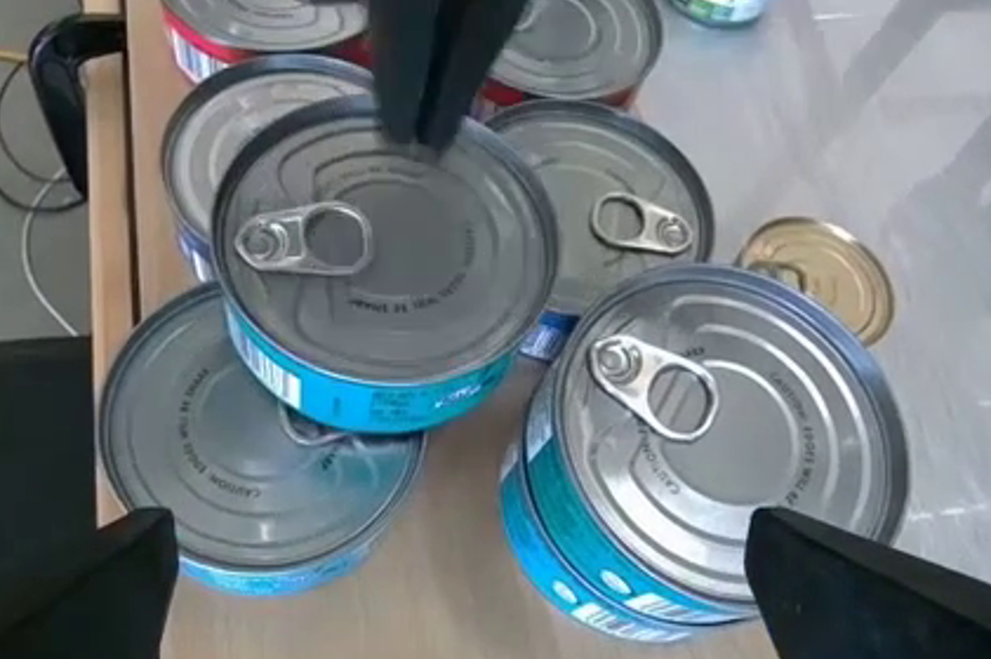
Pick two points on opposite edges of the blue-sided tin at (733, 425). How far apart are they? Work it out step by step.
Actual size ≈ 9.1 cm
Opposite edges: (546, 526), (868, 354)
Apparent size = √((868 - 546)² + (526 - 354)²) = 365 px
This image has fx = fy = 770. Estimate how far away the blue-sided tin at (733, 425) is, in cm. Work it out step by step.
Depth = focal length · actual size / apparent size = 770 · 9.1 / 365 = 19.2 cm
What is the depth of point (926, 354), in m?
0.45
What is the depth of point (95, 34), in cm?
44.0
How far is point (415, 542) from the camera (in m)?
0.22
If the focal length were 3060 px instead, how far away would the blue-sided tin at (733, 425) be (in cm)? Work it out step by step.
Depth = focal length · actual size / apparent size = 3060 · 9.1 / 365 = 76.3 cm
